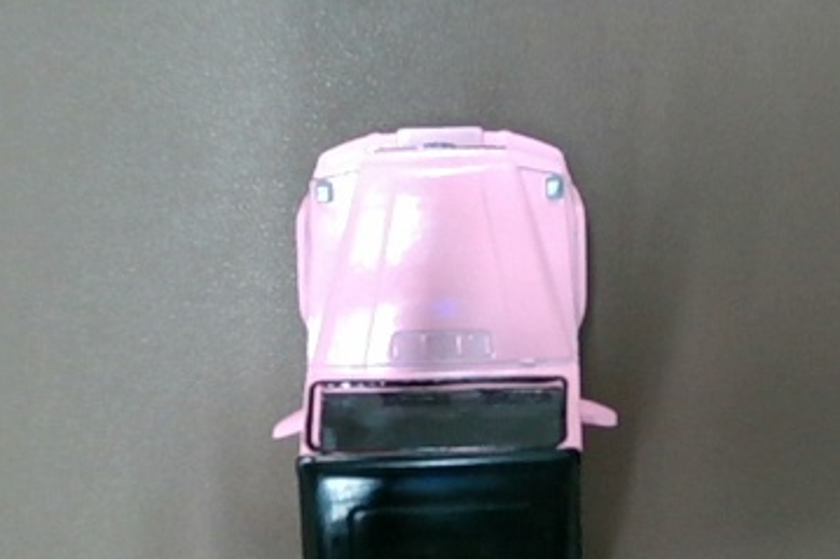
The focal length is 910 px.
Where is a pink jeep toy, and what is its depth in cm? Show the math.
Location: (441, 232)
Edges: (300, 292), (583, 286)
Apparent span = sqrt((583 - 300)**2 + (292 - 286)**2) = 283 px
Real span ~ 5.0 cm
Distance = focal length * real span / apparent span = 910 * 5.0 / 283 = 16.1 cm
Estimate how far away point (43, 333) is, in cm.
17.6
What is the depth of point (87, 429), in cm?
17.8
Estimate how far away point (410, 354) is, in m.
0.15
